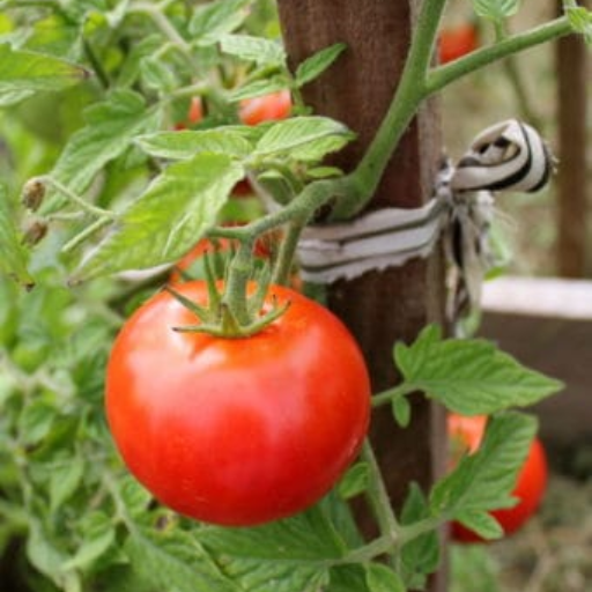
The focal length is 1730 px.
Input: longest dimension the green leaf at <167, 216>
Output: 5.0 cm
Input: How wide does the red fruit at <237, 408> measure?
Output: 7.2 cm
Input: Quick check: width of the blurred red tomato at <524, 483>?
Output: 5.5 cm
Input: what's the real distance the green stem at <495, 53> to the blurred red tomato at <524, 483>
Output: 28.8 cm
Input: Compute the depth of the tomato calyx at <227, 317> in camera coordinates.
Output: 47.9 cm
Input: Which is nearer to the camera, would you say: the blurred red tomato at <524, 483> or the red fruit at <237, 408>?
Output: The red fruit
